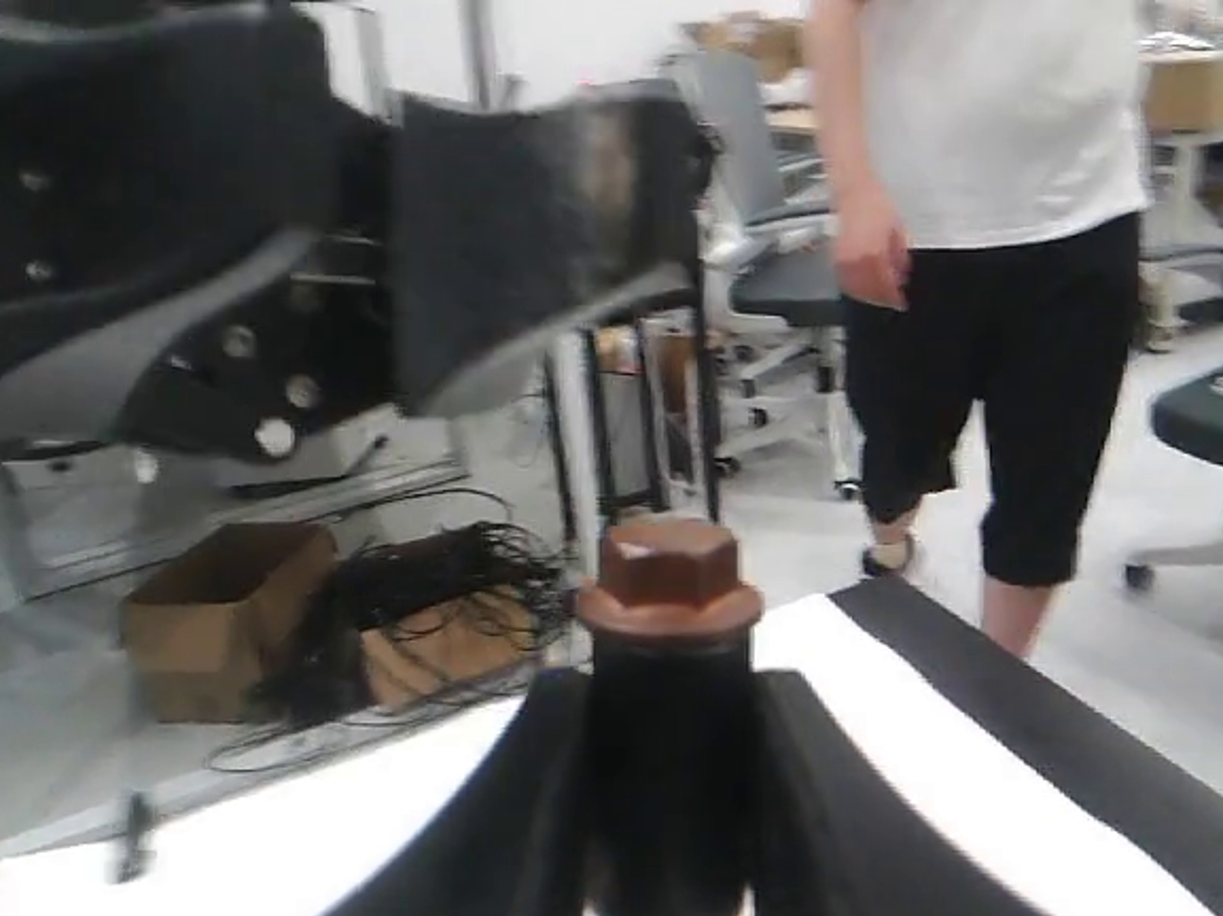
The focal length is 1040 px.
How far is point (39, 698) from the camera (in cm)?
226.8
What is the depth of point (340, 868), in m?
0.647
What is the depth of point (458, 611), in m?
2.007
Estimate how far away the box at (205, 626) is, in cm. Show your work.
Physical span: about 43.9 cm
Opposite edges: (156, 715), (262, 524)
Span in pixels = sqrt((262 - 156)^2 + (715 - 524)^2) = 218 px
Distance = focal length * physical span / span in pixels = 1040 * 43.9 / 218 = 209.4 cm
